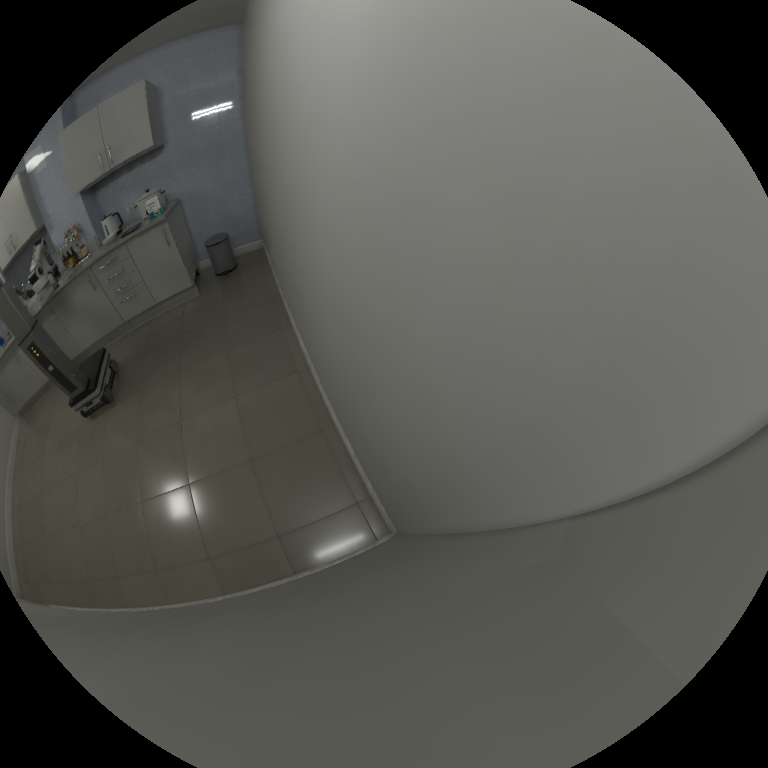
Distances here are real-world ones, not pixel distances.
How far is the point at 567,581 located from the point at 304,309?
961mm

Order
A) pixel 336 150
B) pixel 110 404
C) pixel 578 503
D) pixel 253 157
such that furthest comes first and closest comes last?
pixel 110 404, pixel 253 157, pixel 336 150, pixel 578 503

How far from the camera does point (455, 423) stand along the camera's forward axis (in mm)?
227

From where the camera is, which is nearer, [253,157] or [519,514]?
[519,514]

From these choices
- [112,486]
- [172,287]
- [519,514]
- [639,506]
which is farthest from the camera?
[172,287]

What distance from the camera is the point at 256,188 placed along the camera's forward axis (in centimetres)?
140.6

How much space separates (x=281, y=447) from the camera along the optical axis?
1182mm

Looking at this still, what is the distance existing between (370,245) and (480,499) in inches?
11.20

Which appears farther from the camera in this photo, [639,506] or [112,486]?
[112,486]

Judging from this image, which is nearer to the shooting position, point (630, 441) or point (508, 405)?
point (630, 441)

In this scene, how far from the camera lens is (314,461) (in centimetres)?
115.9

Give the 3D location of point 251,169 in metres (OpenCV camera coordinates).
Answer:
(-1.146, -1.856, 1.463)

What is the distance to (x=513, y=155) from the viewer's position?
0.07 meters

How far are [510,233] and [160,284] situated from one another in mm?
2470

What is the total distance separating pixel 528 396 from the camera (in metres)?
0.14

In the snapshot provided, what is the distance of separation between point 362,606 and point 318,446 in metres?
1.07

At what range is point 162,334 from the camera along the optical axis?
5.079ft

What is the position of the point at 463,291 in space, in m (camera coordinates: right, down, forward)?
(0.051, -0.060, 0.154)

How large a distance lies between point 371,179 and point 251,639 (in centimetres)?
46.6

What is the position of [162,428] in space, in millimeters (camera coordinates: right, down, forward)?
(-1348, 271, 1141)

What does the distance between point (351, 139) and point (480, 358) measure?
249 mm

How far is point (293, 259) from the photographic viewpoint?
2.422 ft

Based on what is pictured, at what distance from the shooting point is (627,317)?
6.6cm
